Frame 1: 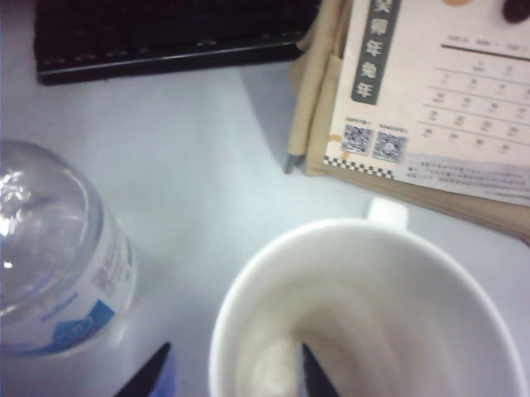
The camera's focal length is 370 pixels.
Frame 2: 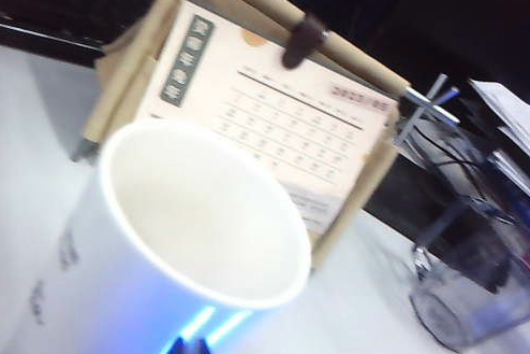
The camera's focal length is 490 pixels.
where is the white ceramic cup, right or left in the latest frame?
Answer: Left
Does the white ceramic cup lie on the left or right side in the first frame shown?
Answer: Right
